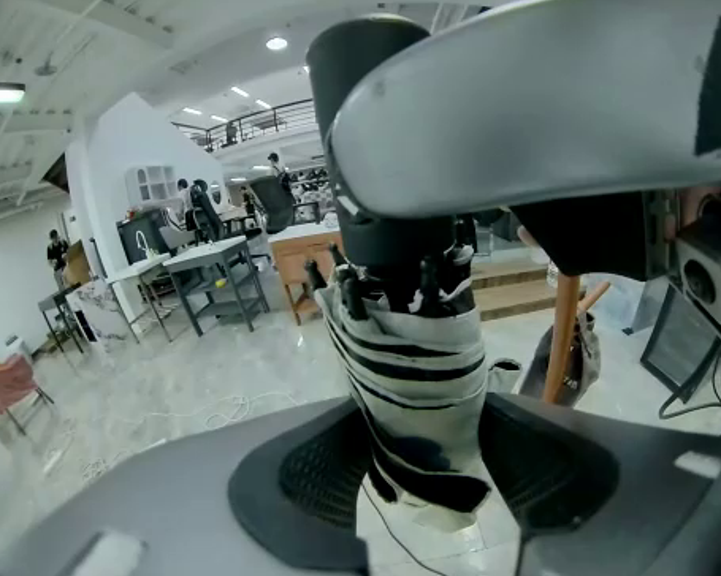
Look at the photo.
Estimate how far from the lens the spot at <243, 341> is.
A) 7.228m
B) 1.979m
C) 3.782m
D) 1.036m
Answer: B
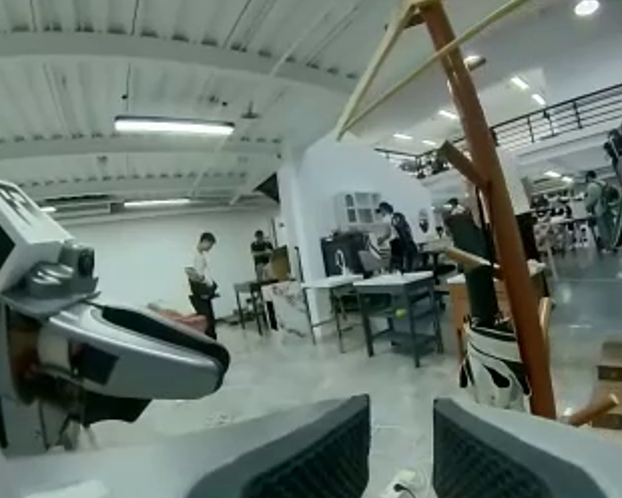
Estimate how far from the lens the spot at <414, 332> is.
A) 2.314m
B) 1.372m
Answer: A
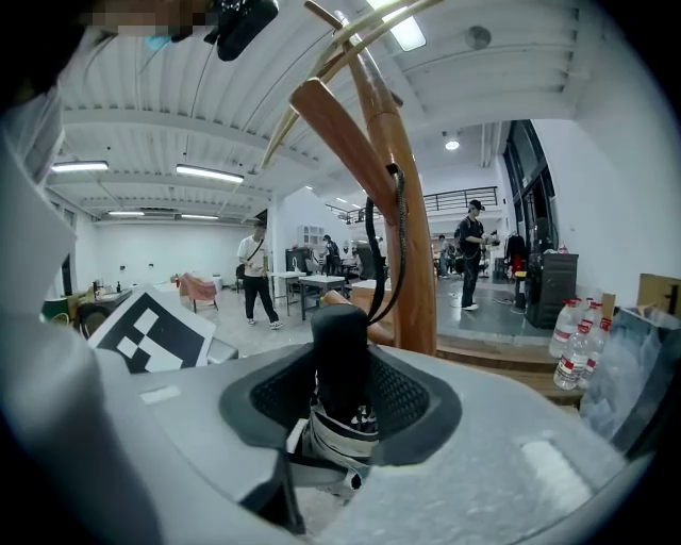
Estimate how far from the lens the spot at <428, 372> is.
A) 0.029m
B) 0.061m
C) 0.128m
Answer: B
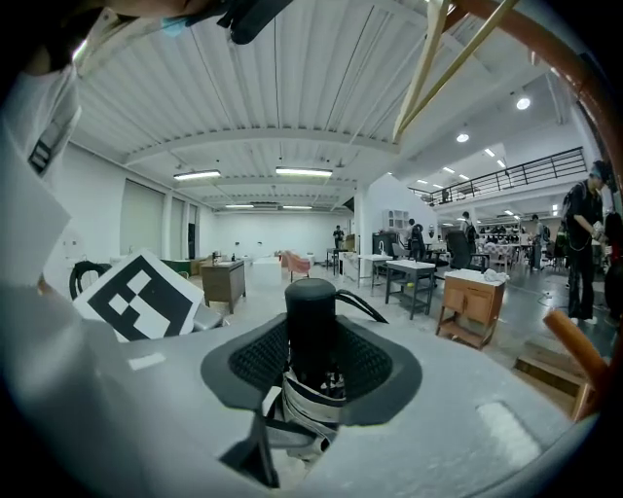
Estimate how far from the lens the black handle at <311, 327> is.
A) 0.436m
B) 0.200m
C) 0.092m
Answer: C
